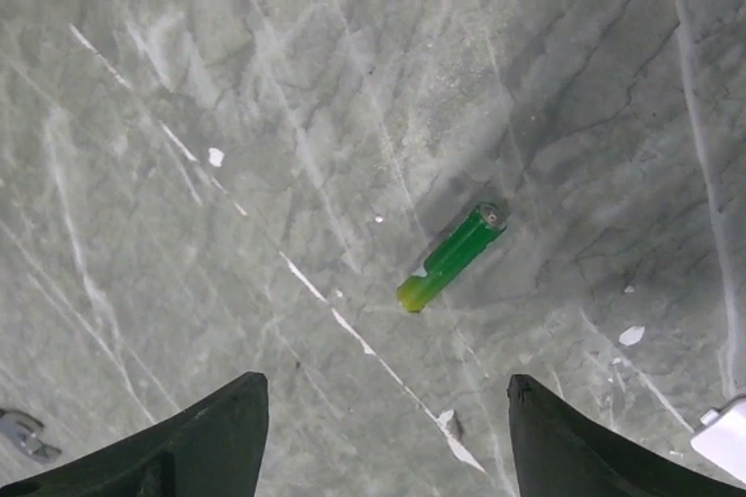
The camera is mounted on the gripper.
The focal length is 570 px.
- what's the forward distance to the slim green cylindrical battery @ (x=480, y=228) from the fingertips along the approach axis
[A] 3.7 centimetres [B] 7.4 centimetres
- A
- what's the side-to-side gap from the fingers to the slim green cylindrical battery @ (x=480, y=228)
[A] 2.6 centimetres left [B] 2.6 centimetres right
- B
